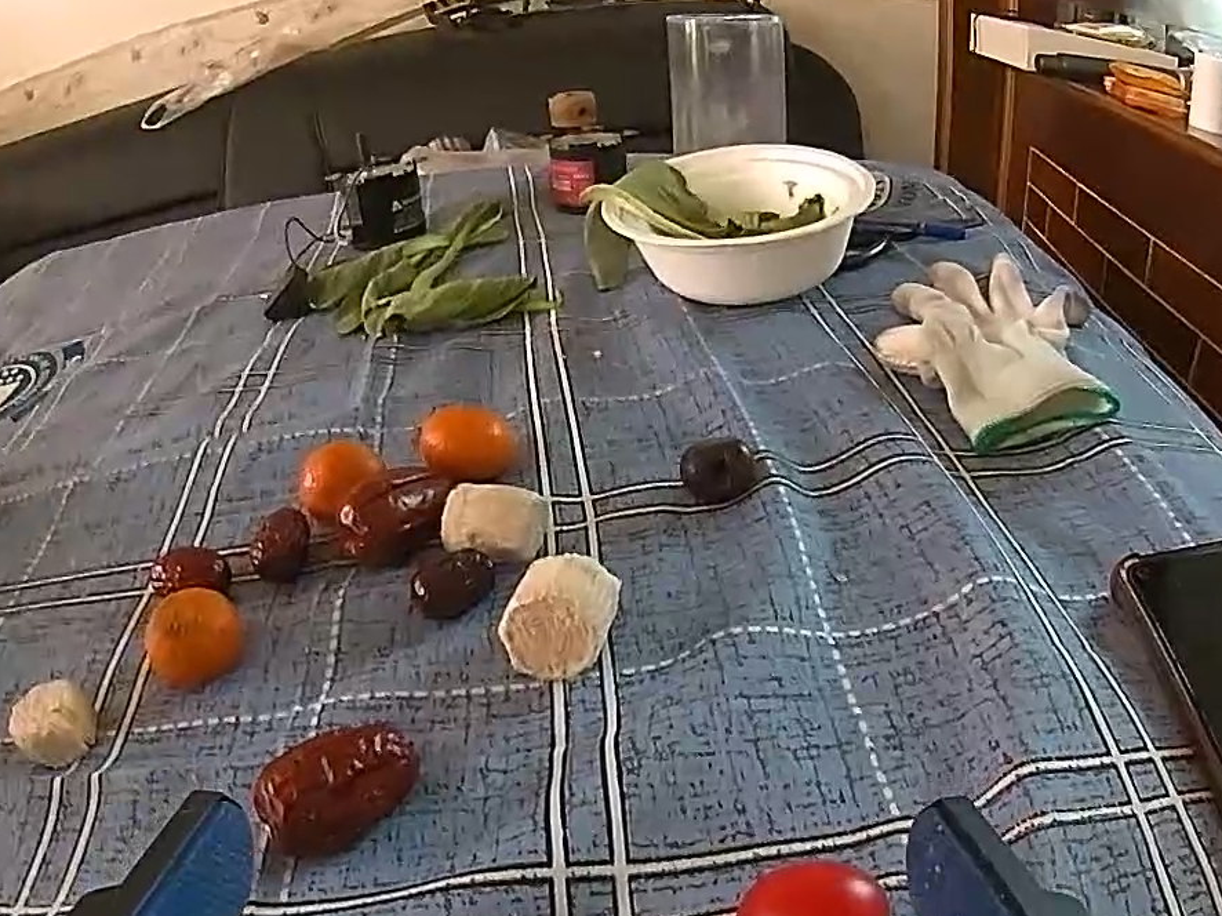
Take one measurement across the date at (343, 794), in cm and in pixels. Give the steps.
Real size ≈ 2.8 cm
Endpoints: (311, 738), (366, 834)
Size in pixels = √((366 − 311)² + (834 − 738)²) = 111 px
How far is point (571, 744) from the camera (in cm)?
22.5
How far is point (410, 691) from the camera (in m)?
0.244
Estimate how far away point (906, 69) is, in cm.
134.3
